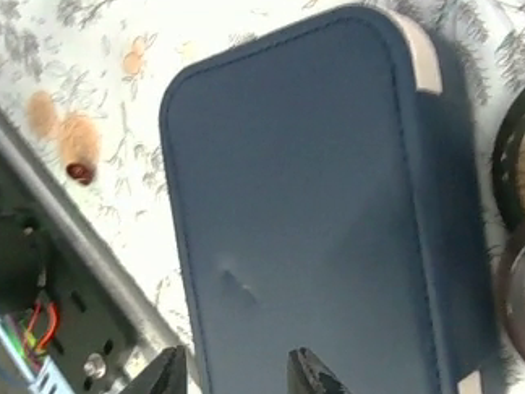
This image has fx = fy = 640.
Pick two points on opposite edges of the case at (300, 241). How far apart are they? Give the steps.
Physical size ~ 11.4 cm
Edge pixels: (180, 257), (479, 219)
Size in the image = sqrt((479 - 180)**2 + (257 - 219)**2) = 301 px
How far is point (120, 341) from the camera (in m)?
0.363
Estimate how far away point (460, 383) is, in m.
0.199
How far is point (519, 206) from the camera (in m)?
0.219
